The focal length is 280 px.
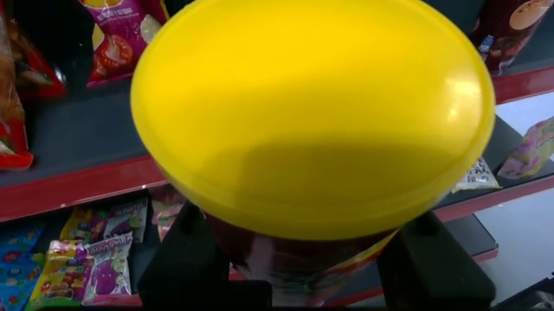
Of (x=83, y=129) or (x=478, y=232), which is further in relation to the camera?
(x=478, y=232)

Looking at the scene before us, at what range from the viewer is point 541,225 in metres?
1.22

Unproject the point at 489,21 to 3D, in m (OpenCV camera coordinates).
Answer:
(0.279, -0.182, 0.369)

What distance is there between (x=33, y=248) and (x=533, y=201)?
1.90 meters

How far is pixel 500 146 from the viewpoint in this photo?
811mm

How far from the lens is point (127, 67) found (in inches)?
17.01

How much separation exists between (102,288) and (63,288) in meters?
0.11

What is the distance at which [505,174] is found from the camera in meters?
0.78

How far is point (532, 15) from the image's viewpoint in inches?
13.46

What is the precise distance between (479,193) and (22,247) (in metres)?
1.22

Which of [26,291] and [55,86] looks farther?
[26,291]

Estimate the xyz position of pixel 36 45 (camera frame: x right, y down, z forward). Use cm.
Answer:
(-39.2, -18.6, 45.6)

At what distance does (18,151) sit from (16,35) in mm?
207

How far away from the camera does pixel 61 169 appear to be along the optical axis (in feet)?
1.06

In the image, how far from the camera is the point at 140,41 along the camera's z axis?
1.380 ft

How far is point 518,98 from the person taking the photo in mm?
400

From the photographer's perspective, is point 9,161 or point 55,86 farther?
point 55,86
